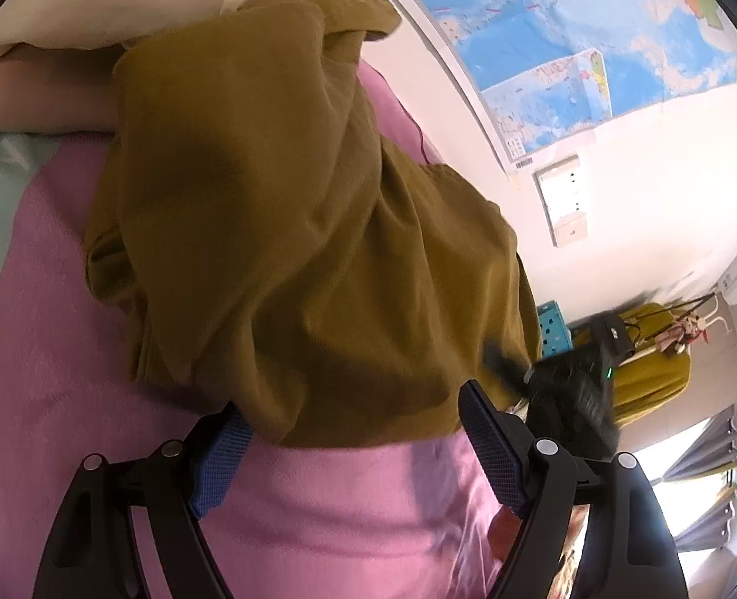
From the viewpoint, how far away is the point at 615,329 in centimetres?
91.1

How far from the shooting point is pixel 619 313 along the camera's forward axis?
0.956 m

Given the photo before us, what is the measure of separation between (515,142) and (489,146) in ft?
0.134

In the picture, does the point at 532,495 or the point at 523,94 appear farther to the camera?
the point at 523,94

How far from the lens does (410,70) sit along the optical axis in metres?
0.260

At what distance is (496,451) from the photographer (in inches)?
3.08

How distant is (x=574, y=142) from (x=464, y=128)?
192 mm

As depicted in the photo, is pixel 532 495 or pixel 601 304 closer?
pixel 532 495

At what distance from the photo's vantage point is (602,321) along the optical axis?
955mm

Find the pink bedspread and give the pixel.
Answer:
(339, 523)

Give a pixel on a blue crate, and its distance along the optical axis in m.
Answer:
(552, 327), 0.814 m

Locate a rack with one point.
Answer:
[640, 355]

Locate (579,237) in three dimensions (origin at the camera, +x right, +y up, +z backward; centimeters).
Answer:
(46.0, 13.9, -55.4)

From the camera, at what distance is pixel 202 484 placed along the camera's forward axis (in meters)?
0.060

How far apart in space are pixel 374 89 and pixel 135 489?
1.083 ft

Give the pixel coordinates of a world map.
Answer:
[600,56]

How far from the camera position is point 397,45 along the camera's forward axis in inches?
9.20

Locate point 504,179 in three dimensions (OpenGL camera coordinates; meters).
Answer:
(0.209, 0.184, -0.417)

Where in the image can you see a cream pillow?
(58,26)

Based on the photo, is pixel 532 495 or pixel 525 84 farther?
pixel 525 84

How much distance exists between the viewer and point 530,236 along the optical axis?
0.548 meters

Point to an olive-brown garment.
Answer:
[304,243]

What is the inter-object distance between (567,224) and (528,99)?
0.313m
